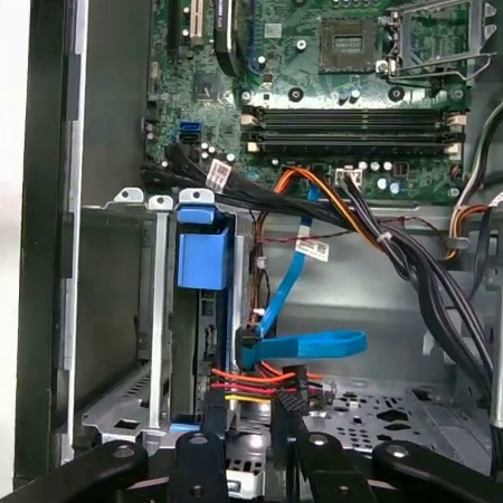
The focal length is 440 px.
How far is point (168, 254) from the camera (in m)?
0.226
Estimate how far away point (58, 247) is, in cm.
21.2
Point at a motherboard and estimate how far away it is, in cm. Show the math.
Position in the image: (328, 69)
Edges: (150, 73), (466, 85)
Size in pixels = sqrt((466 - 150)**2 + (85 - 73)**2) = 316 px
Real size ~ 24.4 cm
Distance = focal length * real size / size in pixels = 440 * 24.4 / 316 = 34.0 cm
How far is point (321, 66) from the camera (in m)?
0.343
